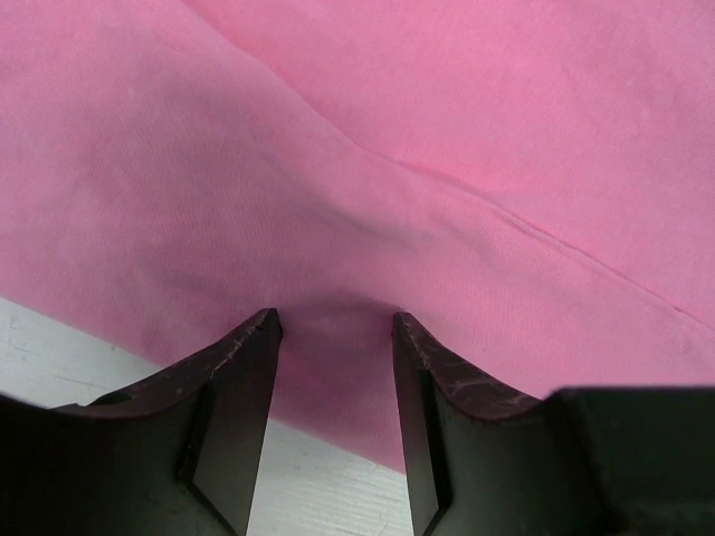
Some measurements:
depth at point (463, 491) - 0.064 m.
depth to point (44, 164) - 0.136 m.
depth of point (294, 204) - 0.141 m.
